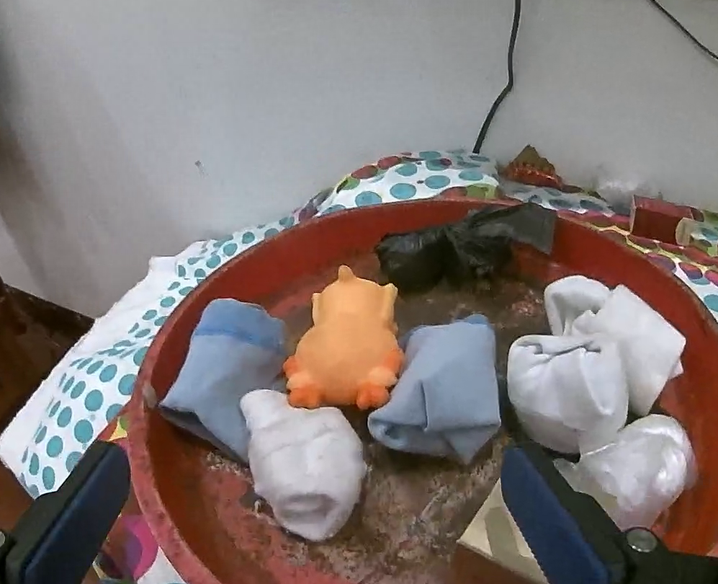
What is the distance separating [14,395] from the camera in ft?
3.804

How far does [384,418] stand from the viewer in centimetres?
17.9

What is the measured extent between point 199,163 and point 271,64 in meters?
0.231

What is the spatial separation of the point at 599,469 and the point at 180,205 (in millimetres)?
778

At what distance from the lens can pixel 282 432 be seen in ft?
0.565

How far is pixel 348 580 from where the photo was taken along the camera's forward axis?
14.9 cm

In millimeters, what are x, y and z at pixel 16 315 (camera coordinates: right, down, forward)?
(-1140, 63, 1165)

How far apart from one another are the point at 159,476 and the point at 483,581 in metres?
0.133

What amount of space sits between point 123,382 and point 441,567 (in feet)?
1.210

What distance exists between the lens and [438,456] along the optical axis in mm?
197

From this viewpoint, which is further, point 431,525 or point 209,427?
point 209,427

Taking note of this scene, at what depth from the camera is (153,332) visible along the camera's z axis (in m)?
0.540

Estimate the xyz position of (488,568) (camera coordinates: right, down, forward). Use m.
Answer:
(0.043, 0.085, 0.115)

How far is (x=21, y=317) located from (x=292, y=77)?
1.285 metres

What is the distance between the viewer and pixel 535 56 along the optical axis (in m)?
0.396

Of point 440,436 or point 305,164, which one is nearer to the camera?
point 440,436

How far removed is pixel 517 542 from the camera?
0.378 feet

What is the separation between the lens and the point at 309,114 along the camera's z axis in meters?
0.551

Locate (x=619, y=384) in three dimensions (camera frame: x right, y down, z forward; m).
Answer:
(0.111, 0.037, 0.161)

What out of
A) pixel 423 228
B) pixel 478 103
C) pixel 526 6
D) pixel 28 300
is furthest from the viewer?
pixel 28 300

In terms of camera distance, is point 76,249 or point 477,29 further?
point 76,249

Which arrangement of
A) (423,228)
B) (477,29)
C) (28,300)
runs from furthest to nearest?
(28,300), (477,29), (423,228)

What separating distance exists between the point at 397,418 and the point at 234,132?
0.564 meters
